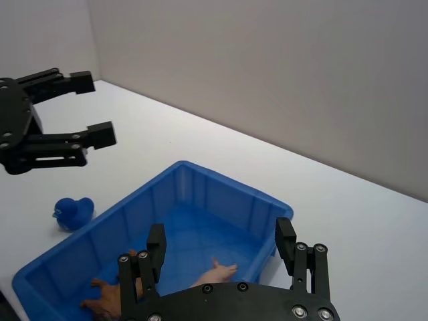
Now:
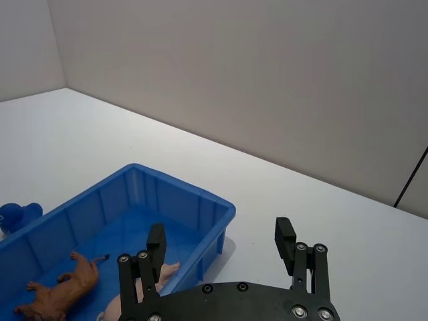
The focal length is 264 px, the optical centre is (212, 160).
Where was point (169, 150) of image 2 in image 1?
[209, 146]
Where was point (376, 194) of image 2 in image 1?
out of view
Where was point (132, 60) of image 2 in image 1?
[170, 53]
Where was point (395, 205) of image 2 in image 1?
out of view
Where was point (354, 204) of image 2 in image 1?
[408, 207]
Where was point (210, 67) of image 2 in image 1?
[254, 61]
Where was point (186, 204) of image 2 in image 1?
[238, 204]
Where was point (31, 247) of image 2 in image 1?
[92, 243]
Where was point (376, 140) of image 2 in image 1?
out of view
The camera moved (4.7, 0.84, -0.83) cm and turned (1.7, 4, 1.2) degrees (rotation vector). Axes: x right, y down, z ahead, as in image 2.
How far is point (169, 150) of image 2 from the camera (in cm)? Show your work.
In image 1: (209, 146)
Lens distortion: small
With the camera's turn undone = (209, 146) rotated by (-1.7, -4, -1.2) degrees = (190, 154)
Disparity in x = 190 - 169 = 21 px
Pixels from centre = 190 - 212 = -22 px
Depth = (focal length × move right - pixels from centre × move ahead) / disparity = (264 × 4.7 - (-22) × (-0.83)) / 21 = (1240.8 - 18.26) / 21 = 1222.54 / 21 = 58.2 cm
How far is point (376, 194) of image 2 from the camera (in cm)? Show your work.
In image 1: out of view, so can't triangulate
Estimated depth ≈ 47.7 cm
